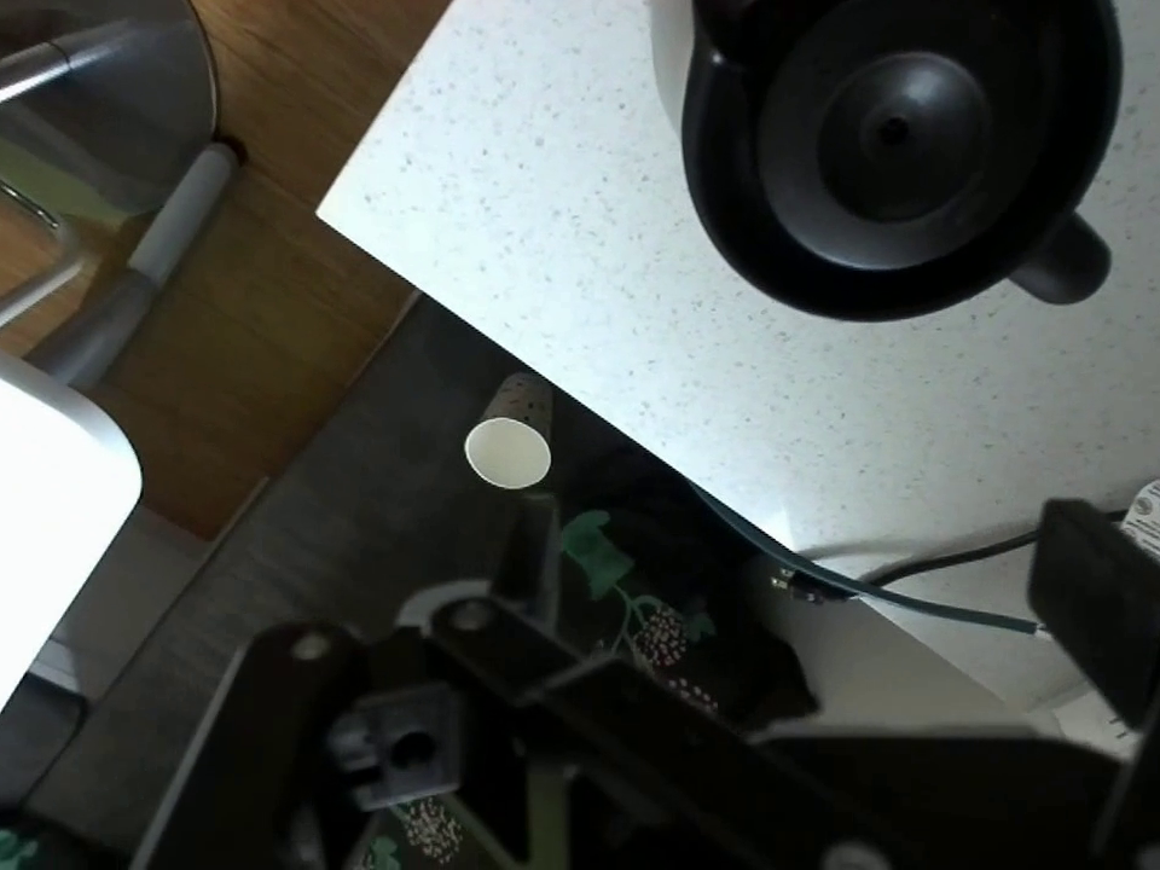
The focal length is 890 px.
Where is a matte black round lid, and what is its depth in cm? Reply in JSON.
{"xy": [903, 112], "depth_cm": 27.2}
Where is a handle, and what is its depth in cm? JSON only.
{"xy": [1063, 273], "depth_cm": 31.6}
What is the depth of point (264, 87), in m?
1.336
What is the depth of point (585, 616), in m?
1.012
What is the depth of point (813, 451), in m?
0.560
